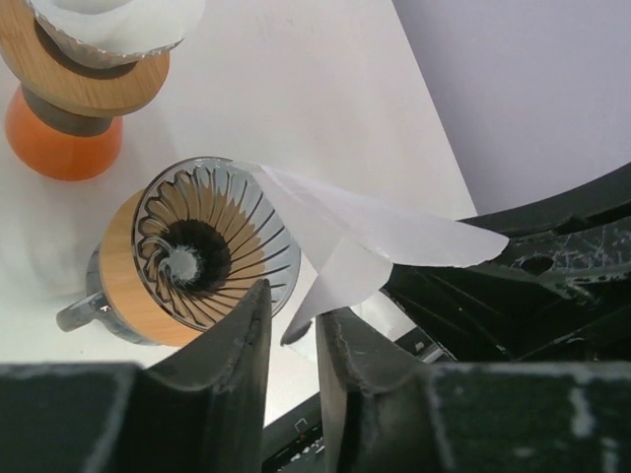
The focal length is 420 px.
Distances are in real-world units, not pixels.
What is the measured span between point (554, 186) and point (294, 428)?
1.772 feet

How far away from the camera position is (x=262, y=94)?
51.1 centimetres

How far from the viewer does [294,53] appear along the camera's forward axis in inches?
22.03

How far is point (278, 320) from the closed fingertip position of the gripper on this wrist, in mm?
307

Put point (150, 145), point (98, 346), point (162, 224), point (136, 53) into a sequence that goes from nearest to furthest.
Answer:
point (136, 53), point (162, 224), point (98, 346), point (150, 145)

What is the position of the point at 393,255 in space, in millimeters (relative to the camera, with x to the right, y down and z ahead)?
(26, 6, 142)

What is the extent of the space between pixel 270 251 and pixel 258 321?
18.8cm

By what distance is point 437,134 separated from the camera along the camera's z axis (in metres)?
0.710

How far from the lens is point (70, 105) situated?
0.244m

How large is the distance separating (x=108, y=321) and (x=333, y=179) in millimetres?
317

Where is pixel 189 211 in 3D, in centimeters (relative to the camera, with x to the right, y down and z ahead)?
(-8.7, -1.7, 28.9)

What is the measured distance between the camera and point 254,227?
11.88 inches

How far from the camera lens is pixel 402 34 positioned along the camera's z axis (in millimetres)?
723

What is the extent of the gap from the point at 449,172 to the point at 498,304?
57.1 cm

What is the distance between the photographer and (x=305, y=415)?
44.1 centimetres

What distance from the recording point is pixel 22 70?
0.753ft

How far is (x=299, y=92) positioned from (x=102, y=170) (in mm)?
276

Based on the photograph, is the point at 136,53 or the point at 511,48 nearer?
the point at 136,53

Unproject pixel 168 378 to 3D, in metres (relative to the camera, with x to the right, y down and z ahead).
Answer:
(-0.024, 0.023, 0.067)

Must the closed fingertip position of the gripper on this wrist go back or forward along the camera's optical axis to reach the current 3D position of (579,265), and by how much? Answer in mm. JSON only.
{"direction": "back", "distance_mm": 18}

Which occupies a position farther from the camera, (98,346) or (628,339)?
(98,346)

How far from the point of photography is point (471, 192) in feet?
2.538

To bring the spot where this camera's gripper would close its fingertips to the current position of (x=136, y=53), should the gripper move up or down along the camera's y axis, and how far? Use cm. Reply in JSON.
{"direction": "up", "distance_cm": 11.5}

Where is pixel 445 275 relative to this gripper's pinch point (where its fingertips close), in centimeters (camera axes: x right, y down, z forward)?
(5.8, -0.3, 1.6)

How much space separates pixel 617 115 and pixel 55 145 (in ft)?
2.233

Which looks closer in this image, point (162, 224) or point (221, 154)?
point (162, 224)

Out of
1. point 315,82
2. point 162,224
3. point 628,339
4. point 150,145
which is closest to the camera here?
point 628,339
